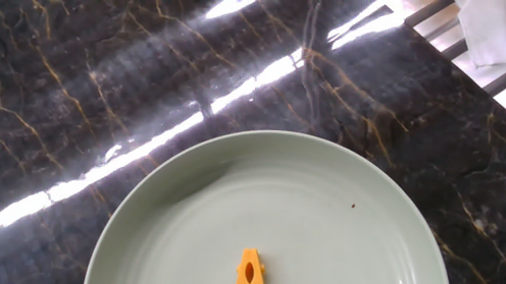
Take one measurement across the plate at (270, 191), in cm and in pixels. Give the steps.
True span ~ 19.0 cm
Edge pixels: (102, 234), (440, 253)
Apparent span = sqrt((440 - 102)**2 + (253 - 234)**2) = 339 px
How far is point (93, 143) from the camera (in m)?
0.338
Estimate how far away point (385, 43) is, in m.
0.342
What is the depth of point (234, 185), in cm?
30.0
